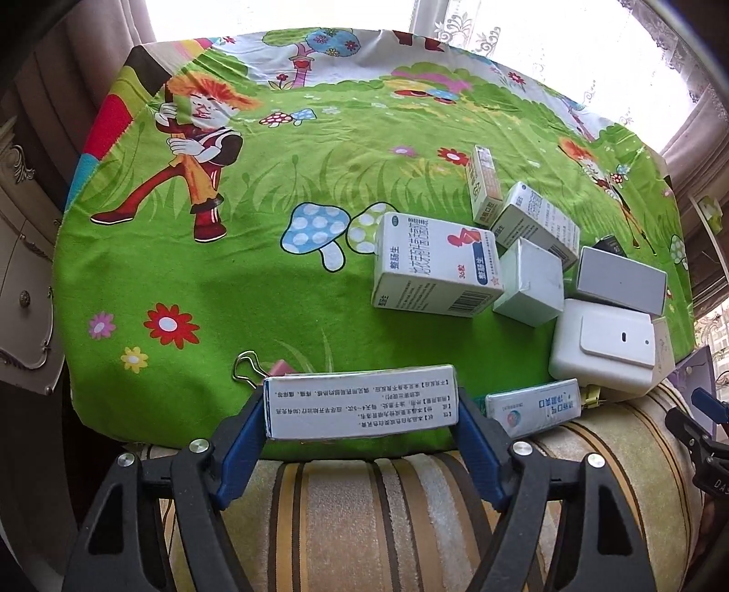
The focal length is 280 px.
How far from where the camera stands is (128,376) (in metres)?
0.116

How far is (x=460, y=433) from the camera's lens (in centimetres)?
9.3

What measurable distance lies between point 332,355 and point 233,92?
1.190 ft

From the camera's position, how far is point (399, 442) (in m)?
0.142

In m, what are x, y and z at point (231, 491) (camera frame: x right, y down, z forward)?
(-0.037, 0.051, 0.063)

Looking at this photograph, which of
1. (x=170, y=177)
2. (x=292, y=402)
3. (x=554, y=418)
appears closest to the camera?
(x=292, y=402)

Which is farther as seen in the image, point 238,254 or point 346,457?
point 238,254

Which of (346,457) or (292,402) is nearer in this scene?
(292,402)

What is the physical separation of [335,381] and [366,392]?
12 millimetres

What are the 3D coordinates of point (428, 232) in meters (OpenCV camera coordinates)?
(0.037, -0.044, 0.144)

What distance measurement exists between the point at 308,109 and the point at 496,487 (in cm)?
36.9

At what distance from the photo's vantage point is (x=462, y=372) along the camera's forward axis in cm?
16.0

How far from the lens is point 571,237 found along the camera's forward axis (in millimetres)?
165

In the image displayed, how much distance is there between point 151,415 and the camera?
0.121 m

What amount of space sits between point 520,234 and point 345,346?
0.503 ft

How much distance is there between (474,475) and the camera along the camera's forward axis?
7.6 cm

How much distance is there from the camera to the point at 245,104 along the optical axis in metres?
0.260

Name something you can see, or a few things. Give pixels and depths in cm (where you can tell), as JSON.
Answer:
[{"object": "blue-and-white carton", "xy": [533, 407], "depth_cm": 12.2}, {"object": "long white box", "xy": [360, 403], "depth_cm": 9.8}, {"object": "green cartoon cloth", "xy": [228, 282], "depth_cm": 16.5}, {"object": "pink binder clip", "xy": [280, 368]}, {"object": "pale cabinet", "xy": [23, 291]}]
